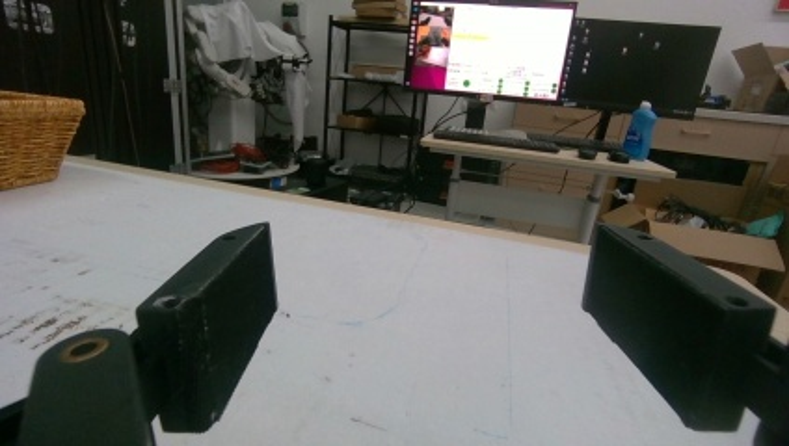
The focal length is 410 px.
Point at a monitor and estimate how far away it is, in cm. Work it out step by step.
Pixel: (488, 47)
Edge pixels: (410, 38), (565, 52)
Span in pixels = √((565 - 410)² + (52 - 38)²) = 156 px
Real span ≈ 58.0 cm
Depth = focal length · real span / span in pixels = 410 · 58.0 / 156 = 152.4 cm
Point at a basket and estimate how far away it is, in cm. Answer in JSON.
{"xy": [32, 131], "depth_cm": 39.6}
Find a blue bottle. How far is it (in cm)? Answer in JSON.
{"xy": [641, 131], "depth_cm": 133.7}
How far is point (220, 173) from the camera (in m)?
2.59
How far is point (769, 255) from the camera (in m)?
1.66
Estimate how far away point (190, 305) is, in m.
0.06
